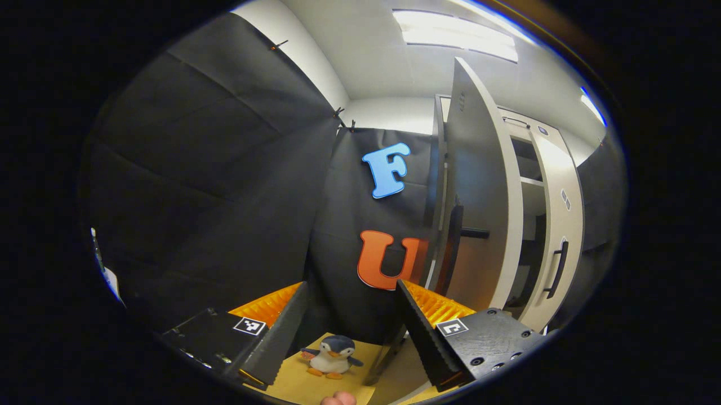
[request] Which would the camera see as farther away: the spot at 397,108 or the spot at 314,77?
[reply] spot at 397,108
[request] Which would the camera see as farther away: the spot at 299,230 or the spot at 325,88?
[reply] spot at 325,88
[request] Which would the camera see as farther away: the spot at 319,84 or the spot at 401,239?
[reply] spot at 319,84
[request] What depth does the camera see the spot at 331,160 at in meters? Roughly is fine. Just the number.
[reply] 1.0
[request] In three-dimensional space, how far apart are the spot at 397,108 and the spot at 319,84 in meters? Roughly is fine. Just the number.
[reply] 0.9
